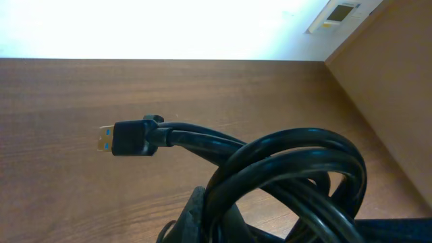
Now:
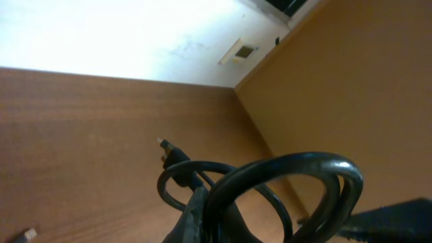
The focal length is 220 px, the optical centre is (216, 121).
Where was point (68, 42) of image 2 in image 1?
[155, 27]
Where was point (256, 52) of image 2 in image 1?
[355, 11]
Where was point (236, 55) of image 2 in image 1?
[328, 18]
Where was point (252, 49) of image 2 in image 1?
[351, 8]
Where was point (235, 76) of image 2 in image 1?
[326, 46]
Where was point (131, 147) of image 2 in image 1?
[214, 127]
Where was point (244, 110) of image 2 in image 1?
[338, 86]
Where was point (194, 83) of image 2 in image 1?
[278, 59]
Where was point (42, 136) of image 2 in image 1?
[139, 116]
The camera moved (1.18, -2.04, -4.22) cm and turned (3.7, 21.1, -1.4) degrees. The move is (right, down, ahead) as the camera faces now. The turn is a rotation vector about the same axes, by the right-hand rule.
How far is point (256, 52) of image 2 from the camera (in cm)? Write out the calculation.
Match in image 1: (355, 11)
Lens distortion: small
Without the rotation = (355, 11) rotated by (-3.7, -21.1, 1.4) degrees = (259, 44)
Shift in y = 44 - 52 = -8 px, too small to triangulate
Depth by eye ≈ 92.3 cm
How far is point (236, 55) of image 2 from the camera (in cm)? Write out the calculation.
Match in image 1: (328, 18)
Lens distortion: small
Without the rotation = (328, 18) rotated by (-3.7, -21.1, 1.4) degrees = (239, 46)
Shift in y = 46 - 55 = -9 px, too small to triangulate
Depth by eye ≈ 86.4 cm
